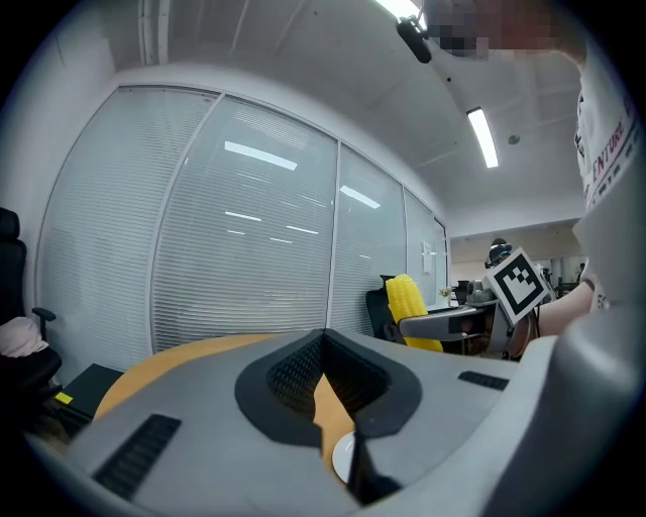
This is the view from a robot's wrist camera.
which nearer the spot at pixel (315,195) or the spot at pixel (261,253): spot at pixel (261,253)
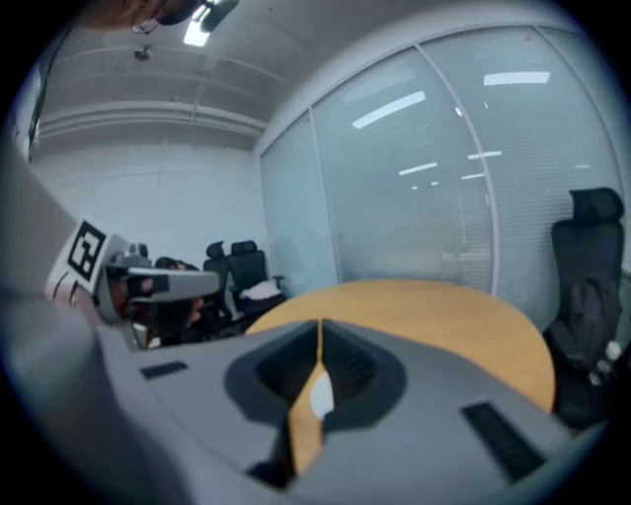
which nearer the spot at pixel (398,142) or the spot at pixel (306,113): spot at pixel (398,142)
